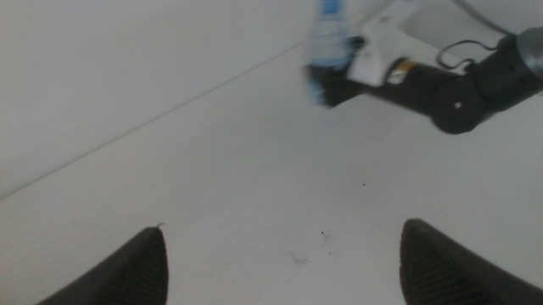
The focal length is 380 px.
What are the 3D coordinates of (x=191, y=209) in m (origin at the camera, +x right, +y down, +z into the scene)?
(-0.120, 0.078, 0.545)

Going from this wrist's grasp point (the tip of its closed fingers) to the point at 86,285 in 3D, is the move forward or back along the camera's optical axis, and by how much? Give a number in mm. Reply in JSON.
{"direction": "back", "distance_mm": 37}

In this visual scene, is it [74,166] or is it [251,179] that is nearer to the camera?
[251,179]

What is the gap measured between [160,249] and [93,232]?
48.4 cm

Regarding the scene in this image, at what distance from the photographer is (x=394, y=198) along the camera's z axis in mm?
531

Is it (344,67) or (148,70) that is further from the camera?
(148,70)

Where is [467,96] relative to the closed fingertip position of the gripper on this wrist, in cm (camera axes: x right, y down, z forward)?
(18.9, -8.8, 26.9)

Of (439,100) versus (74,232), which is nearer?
(439,100)

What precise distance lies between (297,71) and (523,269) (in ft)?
1.573

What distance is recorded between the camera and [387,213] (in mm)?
517

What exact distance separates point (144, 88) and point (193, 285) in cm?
33.0

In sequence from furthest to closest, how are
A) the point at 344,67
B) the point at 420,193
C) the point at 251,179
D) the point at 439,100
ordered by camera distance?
the point at 251,179
the point at 420,193
the point at 344,67
the point at 439,100

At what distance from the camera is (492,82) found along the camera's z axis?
366mm

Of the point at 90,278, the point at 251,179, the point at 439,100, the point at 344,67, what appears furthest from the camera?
the point at 251,179

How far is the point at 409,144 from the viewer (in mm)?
594

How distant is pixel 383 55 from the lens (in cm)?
46.2

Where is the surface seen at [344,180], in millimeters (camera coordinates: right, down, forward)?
(100, 37, 559)

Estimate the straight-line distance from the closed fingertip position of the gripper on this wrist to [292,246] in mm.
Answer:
388

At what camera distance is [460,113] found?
0.398 meters

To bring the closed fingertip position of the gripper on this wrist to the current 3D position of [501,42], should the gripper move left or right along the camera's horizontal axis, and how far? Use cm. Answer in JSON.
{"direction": "right", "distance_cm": 20.7}

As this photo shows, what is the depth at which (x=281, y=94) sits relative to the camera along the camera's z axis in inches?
27.40

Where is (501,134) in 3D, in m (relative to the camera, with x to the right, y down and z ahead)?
(0.346, -0.031, 0.594)

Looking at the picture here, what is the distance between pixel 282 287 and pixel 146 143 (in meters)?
0.338

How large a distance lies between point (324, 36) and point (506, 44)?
0.215m

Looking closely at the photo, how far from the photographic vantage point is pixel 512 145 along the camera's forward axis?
578 mm

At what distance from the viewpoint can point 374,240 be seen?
492 mm

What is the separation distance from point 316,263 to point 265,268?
6.4 cm
